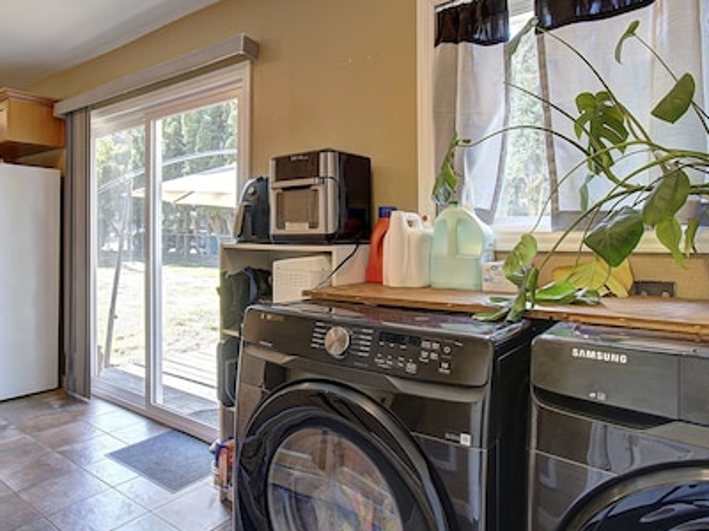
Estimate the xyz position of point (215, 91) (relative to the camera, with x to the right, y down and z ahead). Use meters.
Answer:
(-0.83, -1.03, 2.73)

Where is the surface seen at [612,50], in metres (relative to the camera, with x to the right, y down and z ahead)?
(0.83, -0.71, 1.64)

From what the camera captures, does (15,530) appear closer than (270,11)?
Yes

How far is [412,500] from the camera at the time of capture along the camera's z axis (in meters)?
1.05

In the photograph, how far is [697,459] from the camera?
0.81 m

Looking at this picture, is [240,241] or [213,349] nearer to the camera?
[240,241]

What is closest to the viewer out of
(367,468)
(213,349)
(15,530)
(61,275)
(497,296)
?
(367,468)

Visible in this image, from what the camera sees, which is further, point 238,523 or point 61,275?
point 61,275

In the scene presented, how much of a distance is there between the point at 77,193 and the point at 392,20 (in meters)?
2.74

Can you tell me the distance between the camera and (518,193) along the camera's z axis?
6.16ft

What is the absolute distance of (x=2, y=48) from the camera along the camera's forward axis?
318 cm

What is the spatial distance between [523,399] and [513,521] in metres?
0.24

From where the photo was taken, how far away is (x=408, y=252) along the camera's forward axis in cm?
174

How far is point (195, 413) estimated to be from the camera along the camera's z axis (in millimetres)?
2984

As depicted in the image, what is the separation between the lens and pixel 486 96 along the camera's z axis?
6.09ft

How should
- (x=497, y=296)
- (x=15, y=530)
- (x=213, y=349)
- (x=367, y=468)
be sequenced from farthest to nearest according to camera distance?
(x=213, y=349), (x=15, y=530), (x=497, y=296), (x=367, y=468)

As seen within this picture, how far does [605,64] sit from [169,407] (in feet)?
9.61

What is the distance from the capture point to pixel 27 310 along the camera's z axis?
11.2 feet

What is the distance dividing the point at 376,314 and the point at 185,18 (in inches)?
96.2

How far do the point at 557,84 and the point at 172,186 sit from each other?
7.64 feet

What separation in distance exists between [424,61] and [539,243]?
33.4 inches

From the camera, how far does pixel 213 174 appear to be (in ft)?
9.33

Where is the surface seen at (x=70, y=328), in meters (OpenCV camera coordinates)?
(-2.19, 0.48, 3.54)
